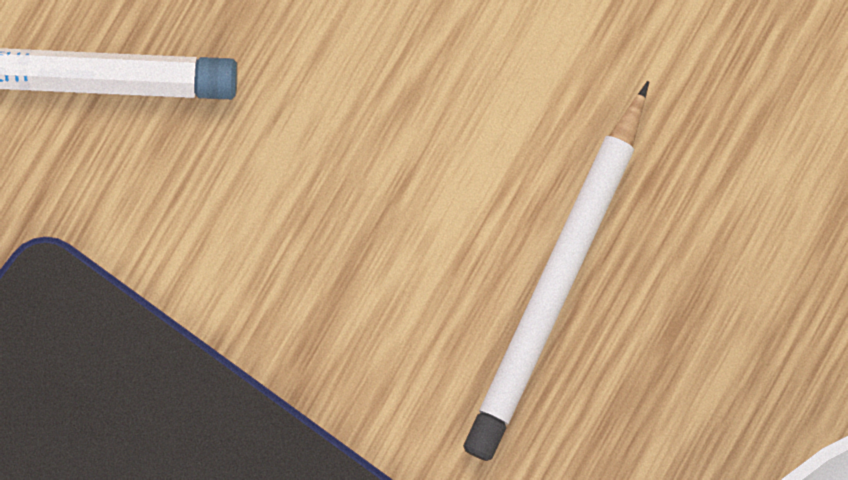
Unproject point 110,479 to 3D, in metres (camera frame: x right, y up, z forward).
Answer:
(-0.080, -0.061, 0.884)

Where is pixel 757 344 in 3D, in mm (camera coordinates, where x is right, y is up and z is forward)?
(87, -27, 898)

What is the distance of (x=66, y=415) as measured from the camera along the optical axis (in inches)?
34.94

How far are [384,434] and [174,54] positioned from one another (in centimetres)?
11.6

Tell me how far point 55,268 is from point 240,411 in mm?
61

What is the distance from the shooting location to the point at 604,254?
2.963ft

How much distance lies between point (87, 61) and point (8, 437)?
101 millimetres

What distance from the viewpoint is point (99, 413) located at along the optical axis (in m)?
0.888

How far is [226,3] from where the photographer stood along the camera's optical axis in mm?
917

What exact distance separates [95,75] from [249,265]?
6.4cm

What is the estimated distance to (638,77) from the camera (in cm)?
91.2

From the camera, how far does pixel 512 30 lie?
91.5 cm

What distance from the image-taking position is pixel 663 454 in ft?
2.930

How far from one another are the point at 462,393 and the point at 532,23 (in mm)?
101

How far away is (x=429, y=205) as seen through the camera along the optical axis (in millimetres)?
906

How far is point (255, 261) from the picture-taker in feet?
2.964

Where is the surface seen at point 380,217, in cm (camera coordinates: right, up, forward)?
(-1.1, 0.6, 90.5)

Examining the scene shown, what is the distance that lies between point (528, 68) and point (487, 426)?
0.098 metres
